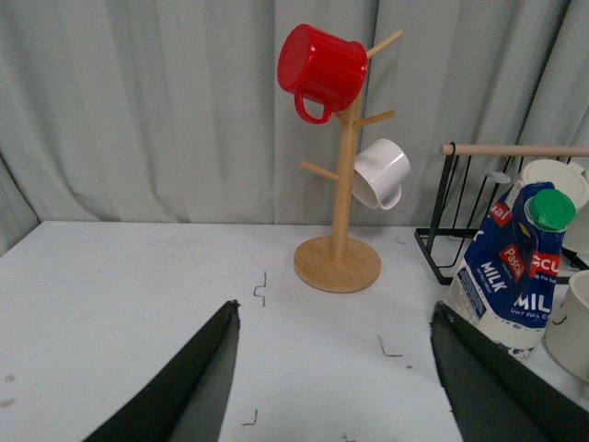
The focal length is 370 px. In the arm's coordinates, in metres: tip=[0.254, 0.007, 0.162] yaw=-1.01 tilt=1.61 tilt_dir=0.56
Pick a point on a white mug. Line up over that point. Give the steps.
White mug: pixel (567, 329)
Going straight down, the gripper lands: below the picture
Gap right in the picture: about 0.282 m
Gap up in the picture: about 0.203 m
Picture right, in the arm's axes = (cos(yaw), sin(yaw)) = (cos(-1.01), sin(-1.01)) = (0.532, -0.847)
Picture up, in the arm's axes = (-sin(yaw), cos(yaw)) = (0.847, 0.532)
Move = gap right * picture right + gap up * picture up = 0.282 * (0.532, -0.847) + 0.203 * (0.847, 0.532) = (0.322, -0.131) m
New position = tip + move = (0.254, 0.007) + (0.322, -0.131) = (0.576, -0.124) m
Distance to move = sqrt(0.322^2 + (-0.131)^2) = 0.348 m
Already lined up (within 0.02 m)? 0.348 >= 0.02, so no
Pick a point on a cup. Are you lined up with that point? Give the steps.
Cup: pixel (381, 166)
Going straight down, the gripper lands: below the picture
Gap right in the picture: about 0.103 m
Gap up in the picture: about 0.360 m
Picture right, in the arm's axes = (cos(yaw), sin(yaw)) = (cos(-1.01), sin(-1.01)) = (0.532, -0.847)
Picture up, in the arm's axes = (-sin(yaw), cos(yaw)) = (0.847, 0.532)
Move = gap right * picture right + gap up * picture up = 0.103 * (0.532, -0.847) + 0.360 * (0.847, 0.532) = (0.360, 0.104) m
New position = tip + move = (0.254, 0.007) + (0.360, 0.104) = (0.614, 0.111) m
Distance to move = sqrt(0.360^2 + 0.104^2) = 0.375 m
Lined up (within 0.02 m)? 0.375 >= 0.02, so no
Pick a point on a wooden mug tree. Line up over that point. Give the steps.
Wooden mug tree: pixel (336, 262)
Going straight down, the gripper lands: below the picture
Gap right in the picture: about 0.060 m
Gap up in the picture: about 0.357 m
Picture right, in the arm's axes = (cos(yaw), sin(yaw)) = (cos(-1.01), sin(-1.01)) = (0.532, -0.847)
Picture up, in the arm's axes = (-sin(yaw), cos(yaw)) = (0.847, 0.532)
Move = gap right * picture right + gap up * picture up = 0.060 * (0.532, -0.847) + 0.357 * (0.847, 0.532) = (0.334, 0.139) m
New position = tip + move = (0.254, 0.007) + (0.334, 0.139) = (0.588, 0.146) m
Distance to move = sqrt(0.334^2 + 0.139^2) = 0.362 m
Already lined up (within 0.02 m)? 0.362 >= 0.02, so no
